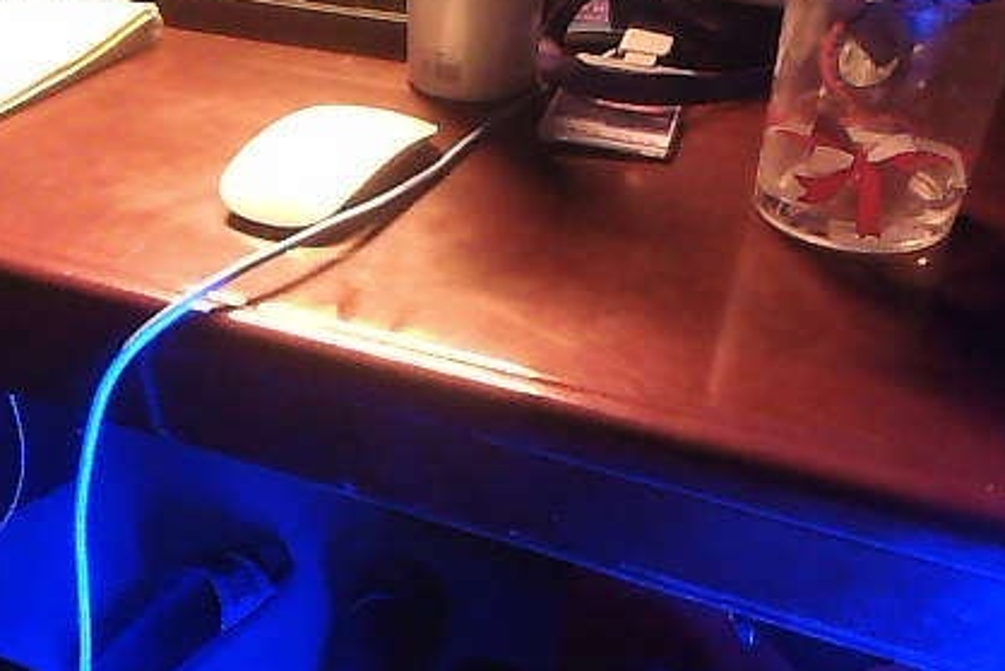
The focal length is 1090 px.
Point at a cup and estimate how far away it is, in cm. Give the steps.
Position in the image: (885, 92)
Opposite edges: (864, 251), (909, 0)
Span in pixels = √((909 - 864)² + (251 - 0)²) = 255 px
Physical span ≈ 8.8 cm
Depth = focal length × physical span / span in pixels = 1090 × 8.8 / 255 = 37.6 cm
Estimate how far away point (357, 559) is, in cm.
133.4
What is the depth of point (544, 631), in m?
1.243
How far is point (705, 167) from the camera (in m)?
0.472
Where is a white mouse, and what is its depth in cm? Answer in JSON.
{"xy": [318, 159], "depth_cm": 44.6}
